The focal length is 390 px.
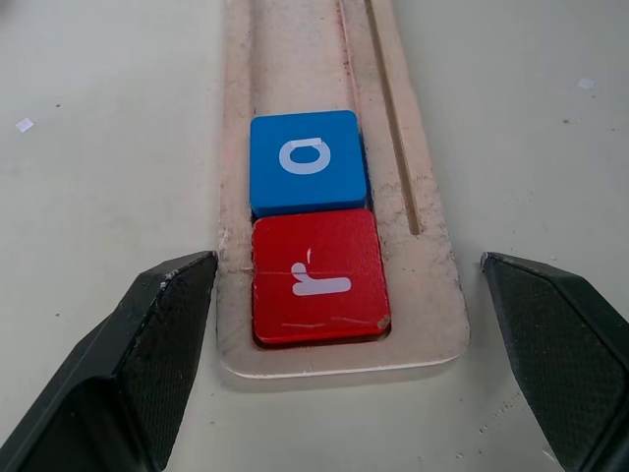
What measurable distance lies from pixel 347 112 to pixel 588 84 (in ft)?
0.261

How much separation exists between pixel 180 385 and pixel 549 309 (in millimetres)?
74

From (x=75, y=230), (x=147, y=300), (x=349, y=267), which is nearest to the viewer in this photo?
(x=147, y=300)

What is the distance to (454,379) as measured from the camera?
9.1cm

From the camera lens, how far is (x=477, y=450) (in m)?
0.085

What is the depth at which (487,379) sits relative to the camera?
0.091 metres

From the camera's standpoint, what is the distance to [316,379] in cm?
9.2

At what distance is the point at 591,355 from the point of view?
0.063m

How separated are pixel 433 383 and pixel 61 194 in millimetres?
118

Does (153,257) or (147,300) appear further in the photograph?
(153,257)

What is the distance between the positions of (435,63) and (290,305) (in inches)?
3.77

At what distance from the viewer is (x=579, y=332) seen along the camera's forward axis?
0.215 ft

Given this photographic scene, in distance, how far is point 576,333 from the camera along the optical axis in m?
0.066

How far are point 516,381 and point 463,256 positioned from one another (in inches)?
1.27

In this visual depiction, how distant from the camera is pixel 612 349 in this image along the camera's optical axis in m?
0.060

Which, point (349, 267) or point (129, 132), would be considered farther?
point (129, 132)

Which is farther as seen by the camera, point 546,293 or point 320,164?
point 320,164

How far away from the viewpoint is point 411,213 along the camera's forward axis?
0.337ft

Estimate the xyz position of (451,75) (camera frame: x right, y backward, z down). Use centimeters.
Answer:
(4.5, -12.6, -5.3)

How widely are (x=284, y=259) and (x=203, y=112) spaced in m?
0.064

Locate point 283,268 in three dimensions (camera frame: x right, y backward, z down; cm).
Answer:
(-0.7, -9.2, 0.7)

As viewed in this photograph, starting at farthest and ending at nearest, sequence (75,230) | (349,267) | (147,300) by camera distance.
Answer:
(75,230) > (349,267) > (147,300)

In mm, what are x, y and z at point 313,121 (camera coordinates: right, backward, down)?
(0, -107, -32)
